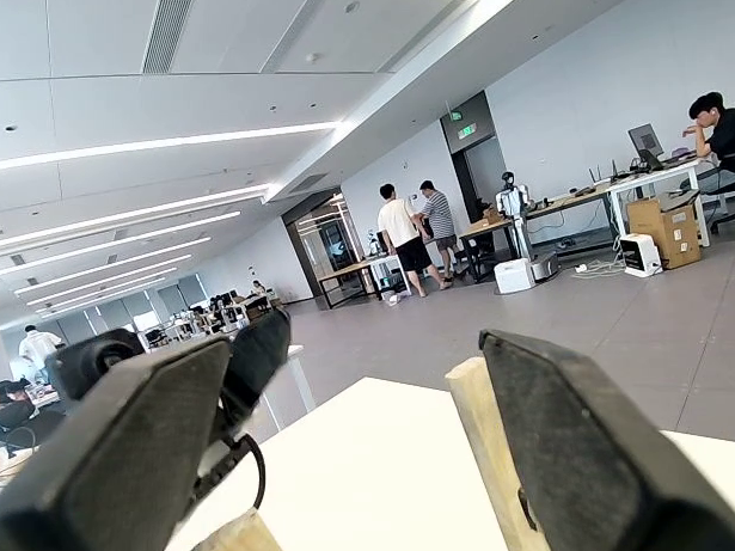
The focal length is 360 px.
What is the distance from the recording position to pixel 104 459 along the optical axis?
0.059 metres

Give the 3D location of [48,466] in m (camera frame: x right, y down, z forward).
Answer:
(-0.051, 0.031, 0.055)

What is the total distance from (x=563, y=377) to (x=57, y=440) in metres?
0.089

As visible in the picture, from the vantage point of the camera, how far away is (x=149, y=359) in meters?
0.073

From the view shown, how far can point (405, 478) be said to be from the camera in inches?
19.80

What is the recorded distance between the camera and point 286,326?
0.619 feet

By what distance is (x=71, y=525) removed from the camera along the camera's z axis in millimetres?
51

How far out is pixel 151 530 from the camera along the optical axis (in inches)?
2.62

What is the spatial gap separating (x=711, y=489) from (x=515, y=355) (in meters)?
0.039

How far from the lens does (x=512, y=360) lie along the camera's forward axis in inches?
3.23

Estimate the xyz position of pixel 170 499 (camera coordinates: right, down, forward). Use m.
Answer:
(-0.041, 0.046, 0.072)

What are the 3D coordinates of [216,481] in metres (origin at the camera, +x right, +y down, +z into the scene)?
(-0.082, 0.112, 0.189)

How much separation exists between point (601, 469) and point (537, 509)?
27 millimetres

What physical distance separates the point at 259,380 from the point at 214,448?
4.3 cm

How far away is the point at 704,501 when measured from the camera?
0.042 metres

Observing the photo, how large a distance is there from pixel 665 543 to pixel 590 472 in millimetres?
13

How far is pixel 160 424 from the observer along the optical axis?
0.070 metres

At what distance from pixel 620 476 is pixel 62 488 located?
0.082m
